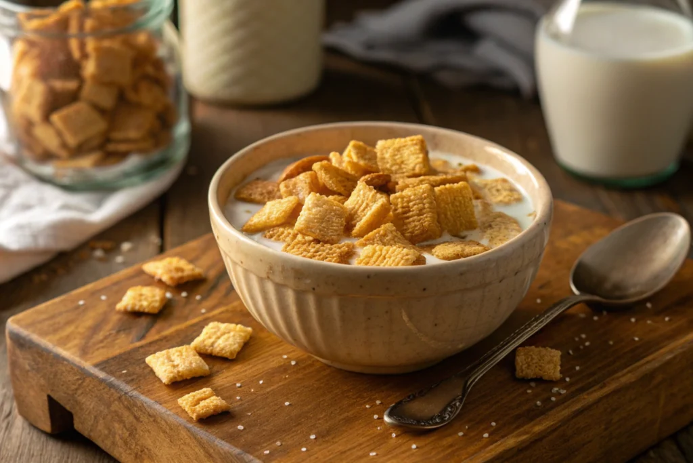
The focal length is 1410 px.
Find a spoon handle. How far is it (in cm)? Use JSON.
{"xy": [459, 384], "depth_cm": 55.7}
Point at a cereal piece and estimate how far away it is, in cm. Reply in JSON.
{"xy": [430, 180], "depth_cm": 58.7}
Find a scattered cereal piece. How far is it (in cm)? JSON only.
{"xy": [177, 365], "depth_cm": 57.0}
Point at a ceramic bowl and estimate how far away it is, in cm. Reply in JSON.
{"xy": [380, 294], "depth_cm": 53.0}
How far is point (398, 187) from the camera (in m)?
0.584
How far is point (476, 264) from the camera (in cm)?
53.5
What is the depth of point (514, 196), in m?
0.603
